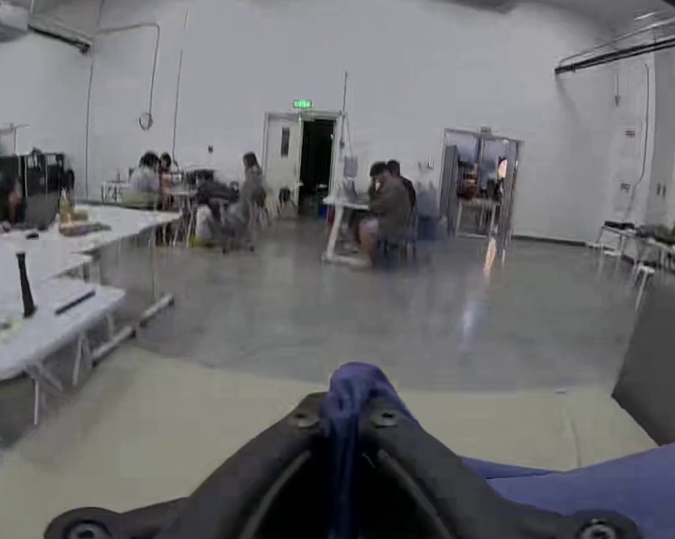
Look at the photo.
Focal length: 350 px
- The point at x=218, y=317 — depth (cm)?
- I'd estimate 268 cm.
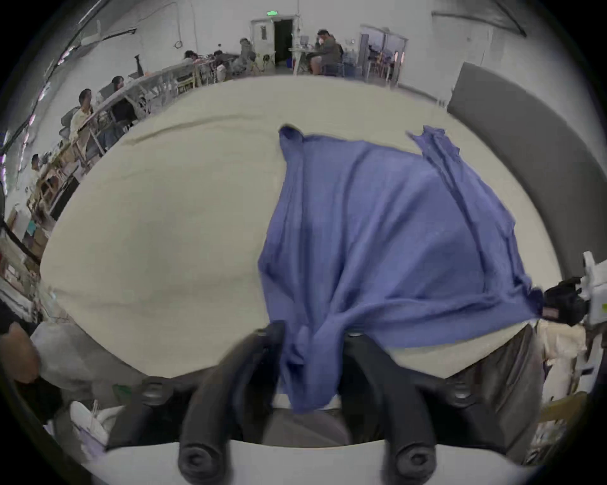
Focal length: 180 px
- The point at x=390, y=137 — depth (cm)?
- I'd estimate 36 cm.
